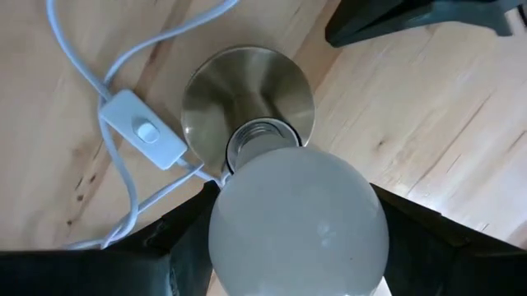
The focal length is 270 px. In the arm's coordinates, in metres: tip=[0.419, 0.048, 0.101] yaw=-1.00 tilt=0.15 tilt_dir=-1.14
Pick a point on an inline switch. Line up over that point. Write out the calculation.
Inline switch: pixel (145, 131)
Going straight down, the gripper lands at: (292, 194)
Offset right in the picture ≈ -0.081 m
Offset up in the picture ≈ 0.002 m
Picture right, in the arm's axes = (cos(yaw), sin(yaw)) = (cos(-1.00), sin(-1.00)) = (0.540, -0.841)
Picture up, in the arm's axes = (-sin(yaw), cos(yaw)) = (0.841, 0.540)
Move = offset right × picture right + offset up × picture up = -0.081 × (0.540, -0.841) + 0.002 × (0.841, 0.540) = (-0.042, 0.069) m
Goal = tip + move = (0.419, 0.048) + (-0.042, 0.069) = (0.377, 0.117) m
Distance to move = √((-0.042)² + 0.069²) = 0.081 m
Lined up already (within 0.02 m)? 0.081 ≥ 0.02, so no
